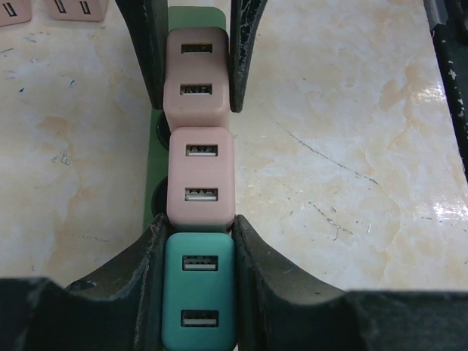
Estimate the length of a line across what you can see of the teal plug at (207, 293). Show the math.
Real size: about 2.4 cm
Edges: (163, 293), (234, 293)
Apparent size = 234 - 163 = 71 px
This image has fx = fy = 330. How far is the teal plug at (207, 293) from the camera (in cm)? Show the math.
Depth = focal length * real size / apparent size = 330 * 2.4 / 71 = 11.2 cm
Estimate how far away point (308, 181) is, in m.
0.210
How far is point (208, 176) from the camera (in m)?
0.122
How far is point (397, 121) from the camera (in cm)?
23.0
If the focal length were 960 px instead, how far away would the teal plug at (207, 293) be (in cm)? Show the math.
Depth = focal length * real size / apparent size = 960 * 2.4 / 71 = 32.5 cm
